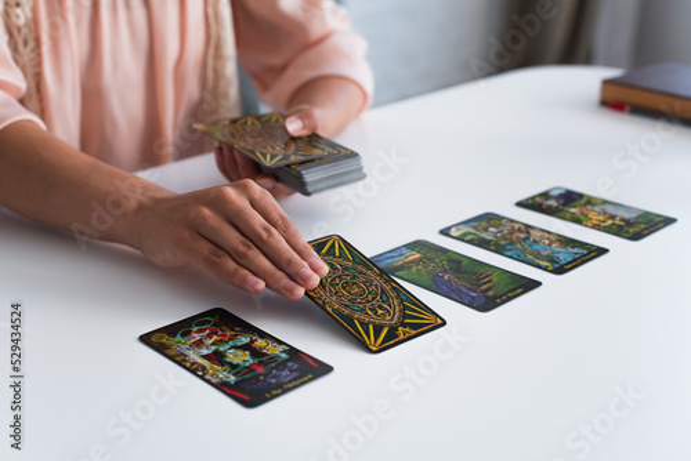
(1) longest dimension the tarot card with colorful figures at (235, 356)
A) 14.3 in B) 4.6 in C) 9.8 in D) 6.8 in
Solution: B
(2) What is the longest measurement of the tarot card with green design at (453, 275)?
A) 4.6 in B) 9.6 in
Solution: A
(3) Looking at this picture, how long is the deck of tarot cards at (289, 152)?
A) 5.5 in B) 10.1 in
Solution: A
